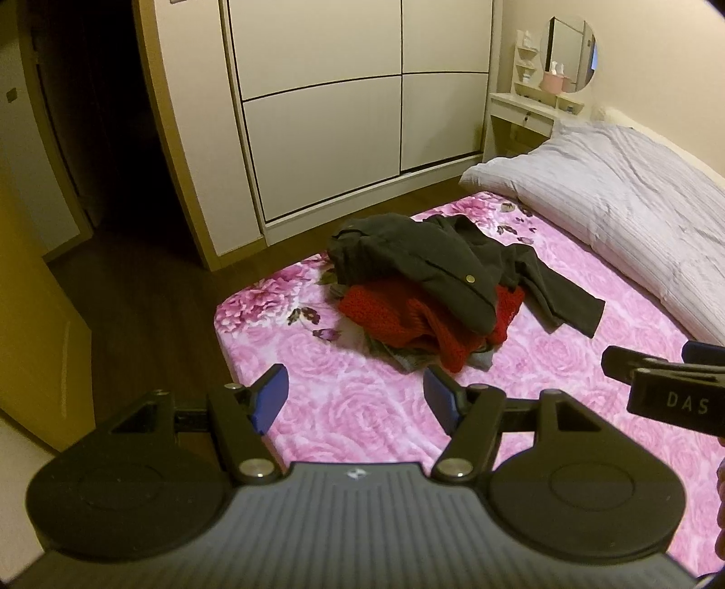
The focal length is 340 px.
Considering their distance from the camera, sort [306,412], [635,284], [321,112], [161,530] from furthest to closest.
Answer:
[321,112]
[635,284]
[306,412]
[161,530]

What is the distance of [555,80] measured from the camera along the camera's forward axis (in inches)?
57.05

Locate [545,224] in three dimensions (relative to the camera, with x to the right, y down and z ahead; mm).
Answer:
(572, -202, 898)

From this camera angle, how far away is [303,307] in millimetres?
696

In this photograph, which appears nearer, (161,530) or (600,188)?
(161,530)

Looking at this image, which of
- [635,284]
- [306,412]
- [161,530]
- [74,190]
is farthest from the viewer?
[74,190]

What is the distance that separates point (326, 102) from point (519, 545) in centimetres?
166.9

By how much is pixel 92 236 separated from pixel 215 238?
136.4cm

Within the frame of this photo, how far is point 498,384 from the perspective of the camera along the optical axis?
551mm

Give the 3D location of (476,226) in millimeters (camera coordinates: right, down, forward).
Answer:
(311, -168, 834)

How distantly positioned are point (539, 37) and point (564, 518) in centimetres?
230.8

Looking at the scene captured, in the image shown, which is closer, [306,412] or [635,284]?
[306,412]

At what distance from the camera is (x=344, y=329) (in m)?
0.65

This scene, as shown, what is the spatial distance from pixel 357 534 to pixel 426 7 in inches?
79.86

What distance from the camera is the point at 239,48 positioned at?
104.1 centimetres

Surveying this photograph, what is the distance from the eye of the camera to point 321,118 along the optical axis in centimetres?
145.6

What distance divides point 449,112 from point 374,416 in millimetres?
1938

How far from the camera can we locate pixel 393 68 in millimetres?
1464

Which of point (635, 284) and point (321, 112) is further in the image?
point (321, 112)

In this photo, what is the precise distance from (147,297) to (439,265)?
1.54 m

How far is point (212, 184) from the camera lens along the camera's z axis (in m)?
1.35

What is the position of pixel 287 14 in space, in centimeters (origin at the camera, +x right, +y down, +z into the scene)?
(-28.9, -115.1, 103.5)

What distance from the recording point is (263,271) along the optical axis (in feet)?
5.22
